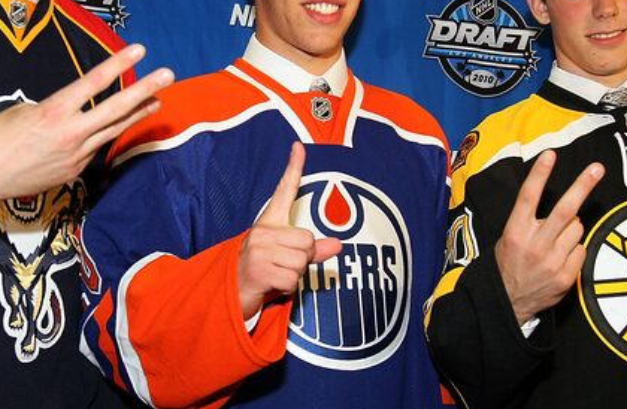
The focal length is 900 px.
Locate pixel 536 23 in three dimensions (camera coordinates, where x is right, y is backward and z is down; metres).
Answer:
(0.63, -2.55, -0.51)

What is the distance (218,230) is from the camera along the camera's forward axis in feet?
5.52

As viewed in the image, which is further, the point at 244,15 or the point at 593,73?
the point at 244,15

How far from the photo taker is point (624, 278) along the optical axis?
1.78m

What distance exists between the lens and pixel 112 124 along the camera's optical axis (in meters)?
1.22

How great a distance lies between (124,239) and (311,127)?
433 mm

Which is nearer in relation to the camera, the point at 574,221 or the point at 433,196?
the point at 574,221

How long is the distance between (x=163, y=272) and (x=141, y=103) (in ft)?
1.11

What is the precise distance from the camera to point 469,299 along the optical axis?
160cm

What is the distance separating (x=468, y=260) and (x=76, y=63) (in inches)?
33.0

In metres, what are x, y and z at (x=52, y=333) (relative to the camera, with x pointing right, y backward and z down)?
(-0.46, -1.61, 0.23)

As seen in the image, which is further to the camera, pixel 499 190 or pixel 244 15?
pixel 244 15

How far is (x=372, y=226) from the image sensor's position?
1726mm

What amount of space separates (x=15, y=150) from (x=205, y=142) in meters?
0.56

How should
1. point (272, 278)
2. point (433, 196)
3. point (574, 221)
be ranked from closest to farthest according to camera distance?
1. point (272, 278)
2. point (574, 221)
3. point (433, 196)

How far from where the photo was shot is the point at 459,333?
1.61 meters

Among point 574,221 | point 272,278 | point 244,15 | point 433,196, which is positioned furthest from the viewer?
point 244,15

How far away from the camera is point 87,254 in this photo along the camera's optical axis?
1.61 m

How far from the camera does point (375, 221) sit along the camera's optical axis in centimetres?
173

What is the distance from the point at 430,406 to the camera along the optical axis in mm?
1782

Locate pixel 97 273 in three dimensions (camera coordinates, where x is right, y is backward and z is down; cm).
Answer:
(-38, -158, 12)

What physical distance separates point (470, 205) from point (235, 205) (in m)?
0.48

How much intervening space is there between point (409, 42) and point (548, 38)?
0.43 metres
